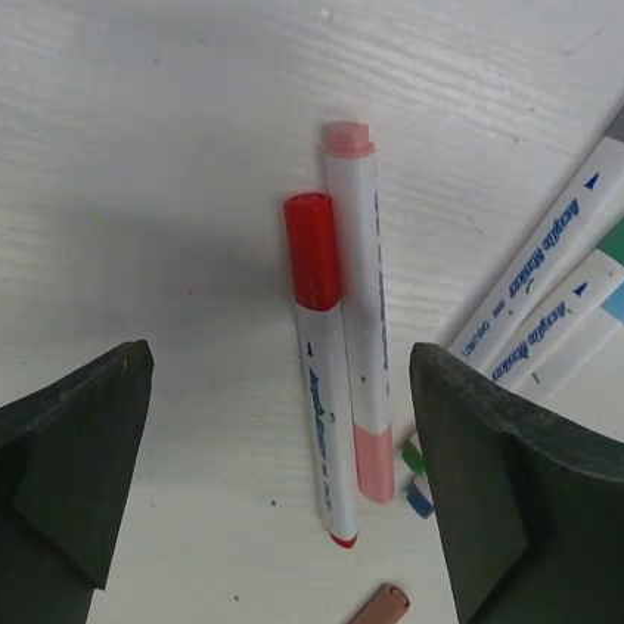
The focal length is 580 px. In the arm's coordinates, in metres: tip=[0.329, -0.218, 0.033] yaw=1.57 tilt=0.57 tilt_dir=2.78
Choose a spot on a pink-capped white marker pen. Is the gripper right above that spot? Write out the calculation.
Pink-capped white marker pen: pixel (360, 300)
Where the gripper would land: (266, 323)
Gap right in the image ≈ 0.026 m
Gap up in the image ≈ 0.008 m
Image right, in the arm's axes = (cos(yaw), sin(yaw)) = (cos(1.57), sin(1.57)) = (0.001, 1.000)
Image up, in the arm's axes = (-sin(yaw), cos(yaw)) = (-1.000, 0.001)
Move = gap right * image right + gap up * image up = 0.026 * (0.001, 1.000) + 0.008 * (-1.000, 0.001) = (-0.008, 0.026) m
New position = tip + move = (0.329, -0.218) + (-0.008, 0.026) = (0.321, -0.192) m
Length of the move = sqrt((-0.008)^2 + 0.026^2) = 0.027 m
Lined up (within 0.02 m)? 0.027 >= 0.02, so no
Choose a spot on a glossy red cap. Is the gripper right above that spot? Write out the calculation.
Glossy red cap: pixel (312, 252)
Where the gripper would land: (266, 323)
Gap right in the image ≈ 0.012 m
Gap up in the image ≈ 0.024 m
Image right, in the arm's axes = (cos(yaw), sin(yaw)) = (cos(1.57), sin(1.57)) = (0.001, 1.000)
Image up, in the arm's axes = (-sin(yaw), cos(yaw)) = (-1.000, 0.001)
Move = gap right * image right + gap up * image up = 0.012 * (0.001, 1.000) + 0.024 * (-1.000, 0.001) = (-0.024, 0.012) m
New position = tip + move = (0.329, -0.218) + (-0.024, 0.012) = (0.305, -0.206) m
Length of the move = sqrt((-0.024)^2 + 0.012^2) = 0.027 m
Lined up (within 0.02 m)? 0.027 >= 0.02, so no
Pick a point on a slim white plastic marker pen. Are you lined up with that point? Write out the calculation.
Slim white plastic marker pen: pixel (326, 418)
Where the gripper would land: (266, 323)
Gap right in the image ≈ 0.018 m
Gap up in the image ≈ -0.032 m
Image right, in the arm's axes = (cos(yaw), sin(yaw)) = (cos(1.57), sin(1.57)) = (0.001, 1.000)
Image up, in the arm's axes = (-sin(yaw), cos(yaw)) = (-1.000, 0.001)
Move = gap right * image right + gap up * image up = 0.018 * (0.001, 1.000) + (-0.032) * (-1.000, 0.001) = (0.032, 0.018) m
New position = tip + move = (0.329, -0.218) + (0.032, 0.018) = (0.361, -0.200) m
Length of the move = sqrt(0.032^2 + 0.018^2) = 0.037 m
Lined up (within 0.02 m)? 0.037 >= 0.02, so no
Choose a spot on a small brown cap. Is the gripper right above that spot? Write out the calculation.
Small brown cap: pixel (375, 612)
Where the gripper would land: (266, 323)
Gap right in the image ≈ 0.039 m
Gap up in the image ≈ -0.125 m
Image right, in the arm's axes = (cos(yaw), sin(yaw)) = (cos(1.57), sin(1.57)) = (0.001, 1.000)
Image up, in the arm's axes = (-sin(yaw), cos(yaw)) = (-1.000, 0.001)
Move = gap right * image right + gap up * image up = 0.039 * (0.001, 1.000) + (-0.125) * (-1.000, 0.001) = (0.125, 0.039) m
New position = tip + move = (0.329, -0.218) + (0.125, 0.039) = (0.454, -0.179) m
Length of the move = sqrt(0.125^2 + 0.039^2) = 0.131 m
Lined up (within 0.02 m)? 0.131 >= 0.02, so no
